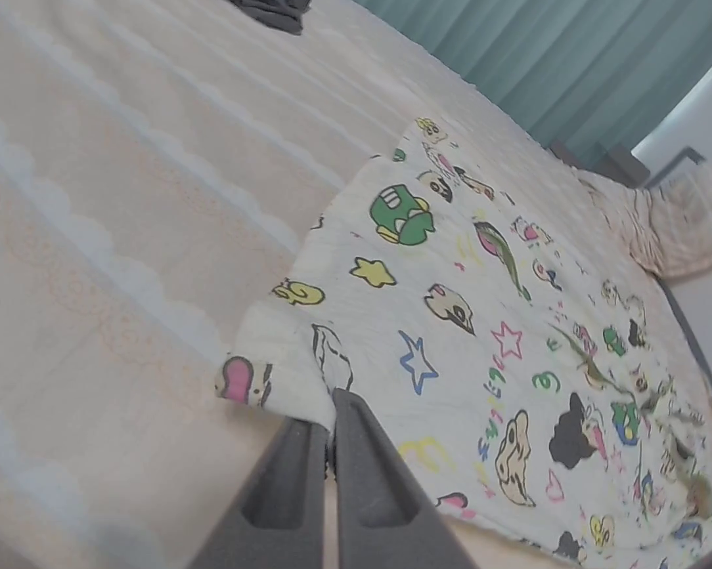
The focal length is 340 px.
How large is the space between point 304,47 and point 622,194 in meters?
1.251

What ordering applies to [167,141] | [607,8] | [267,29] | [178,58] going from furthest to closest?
[607,8]
[267,29]
[178,58]
[167,141]

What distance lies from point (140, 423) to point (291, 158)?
0.612ft

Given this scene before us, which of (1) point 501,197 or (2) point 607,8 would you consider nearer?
(1) point 501,197

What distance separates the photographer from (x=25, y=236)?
0.098 m

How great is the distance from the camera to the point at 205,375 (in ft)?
0.396

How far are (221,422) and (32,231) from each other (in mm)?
107

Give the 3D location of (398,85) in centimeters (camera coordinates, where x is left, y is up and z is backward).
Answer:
(-6.9, 29.6, -45.6)

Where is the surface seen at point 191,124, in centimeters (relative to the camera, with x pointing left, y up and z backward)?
(10.5, 10.0, -18.6)

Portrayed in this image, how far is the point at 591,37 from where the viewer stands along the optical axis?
1.072 meters

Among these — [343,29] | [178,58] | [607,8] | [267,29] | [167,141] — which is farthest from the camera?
[607,8]

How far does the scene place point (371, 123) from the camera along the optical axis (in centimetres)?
33.4

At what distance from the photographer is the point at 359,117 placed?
1.076 ft

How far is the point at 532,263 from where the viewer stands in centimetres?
33.5

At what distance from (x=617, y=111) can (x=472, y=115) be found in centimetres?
126.4

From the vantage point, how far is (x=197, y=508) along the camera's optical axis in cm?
9.7

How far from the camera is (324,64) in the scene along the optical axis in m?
0.379

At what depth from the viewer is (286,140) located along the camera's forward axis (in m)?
0.234

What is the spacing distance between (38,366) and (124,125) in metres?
0.140

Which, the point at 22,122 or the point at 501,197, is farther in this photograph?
the point at 501,197

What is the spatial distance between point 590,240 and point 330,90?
60.9cm

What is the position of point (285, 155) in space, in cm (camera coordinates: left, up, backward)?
(4.9, 8.9, -22.2)

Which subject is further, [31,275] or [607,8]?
[607,8]
